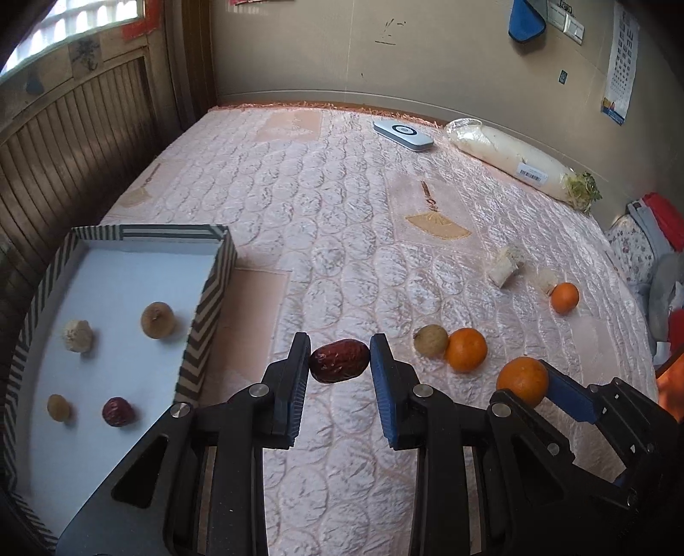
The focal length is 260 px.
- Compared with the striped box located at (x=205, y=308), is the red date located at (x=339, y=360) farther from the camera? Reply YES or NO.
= NO
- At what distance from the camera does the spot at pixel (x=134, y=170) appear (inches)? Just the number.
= 15.5
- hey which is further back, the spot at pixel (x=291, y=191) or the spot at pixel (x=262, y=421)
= spot at pixel (x=291, y=191)
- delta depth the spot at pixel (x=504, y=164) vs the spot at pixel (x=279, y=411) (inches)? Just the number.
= 10.8
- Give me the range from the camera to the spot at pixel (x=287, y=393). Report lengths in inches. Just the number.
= 3.1
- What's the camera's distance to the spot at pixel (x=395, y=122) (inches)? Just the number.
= 15.3
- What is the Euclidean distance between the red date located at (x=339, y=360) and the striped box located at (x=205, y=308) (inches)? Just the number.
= 3.9
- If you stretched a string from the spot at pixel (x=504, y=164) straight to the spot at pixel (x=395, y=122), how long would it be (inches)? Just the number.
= 7.9
